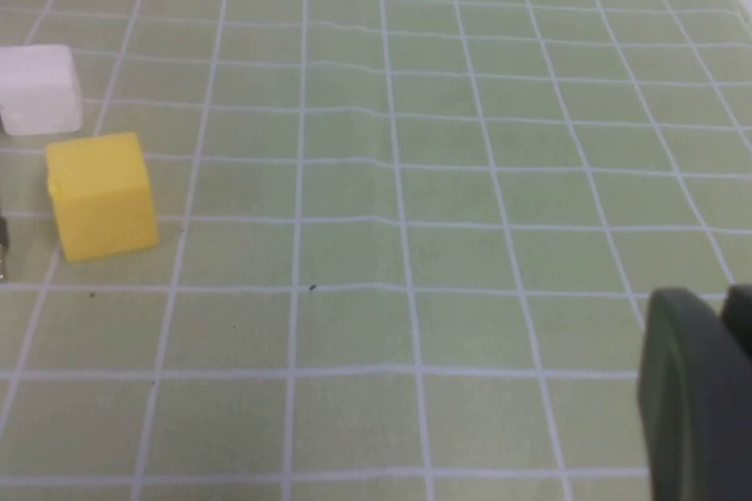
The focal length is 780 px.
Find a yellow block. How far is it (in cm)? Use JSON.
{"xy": [100, 194], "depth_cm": 30.7}
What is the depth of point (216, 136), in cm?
39.3
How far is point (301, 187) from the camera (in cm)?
37.3
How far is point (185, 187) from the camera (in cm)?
36.3
